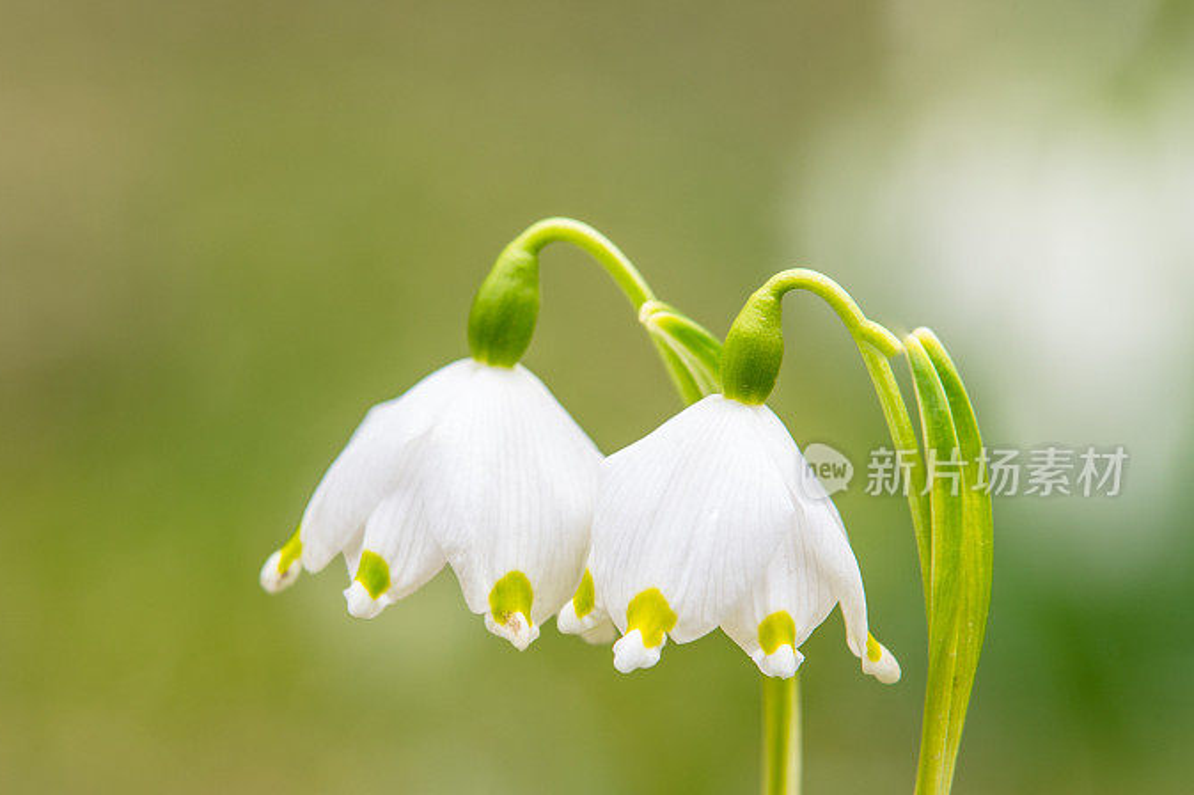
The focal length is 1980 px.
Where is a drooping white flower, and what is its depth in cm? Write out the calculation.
Position in the image: (456, 501)
Opposite edges: (265, 565), (598, 462)
Span in the image = √((598 - 265)² + (565 - 462)²) = 349 px
True span ≈ 2.5 cm
Distance from the camera = focal length · true span / span in the image = 1980 · 2.5 / 349 = 14.2 cm
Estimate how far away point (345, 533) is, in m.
0.145
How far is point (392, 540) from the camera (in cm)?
14.2
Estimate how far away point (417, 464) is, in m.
0.143
